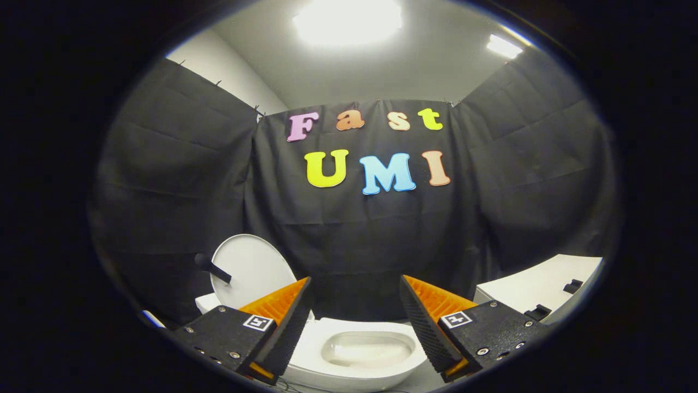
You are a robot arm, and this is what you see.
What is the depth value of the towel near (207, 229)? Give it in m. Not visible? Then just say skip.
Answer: skip
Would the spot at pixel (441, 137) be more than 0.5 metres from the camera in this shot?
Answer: Yep.
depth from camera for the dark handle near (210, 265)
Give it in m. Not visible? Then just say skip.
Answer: 0.290 metres.
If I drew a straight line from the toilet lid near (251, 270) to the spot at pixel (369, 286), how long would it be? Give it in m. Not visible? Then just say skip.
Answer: 0.867 metres.
